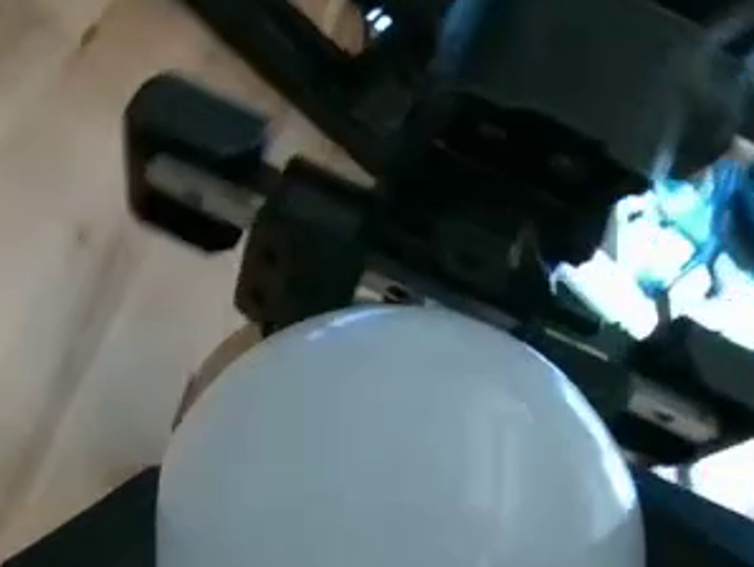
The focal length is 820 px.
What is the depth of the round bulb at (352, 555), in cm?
8.6
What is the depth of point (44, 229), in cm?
37.6
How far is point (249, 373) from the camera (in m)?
0.092
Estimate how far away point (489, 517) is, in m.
0.084
